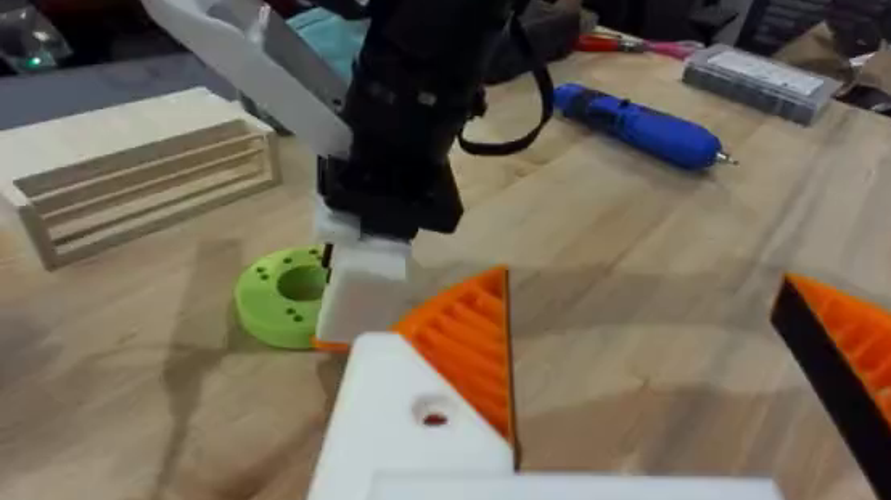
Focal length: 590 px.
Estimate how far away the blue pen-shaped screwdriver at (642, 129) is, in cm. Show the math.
Physical size ≈ 4.6 cm
Opposite edges: (635, 149), (650, 108)
Size in the image = √((650 - 635)² + (149 - 108)²) = 44 px
Depth = focal length · physical size / size in the image = 590 · 4.6 / 44 = 61.7 cm
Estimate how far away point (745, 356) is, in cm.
41.3
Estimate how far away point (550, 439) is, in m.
0.339
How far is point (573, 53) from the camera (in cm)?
90.0
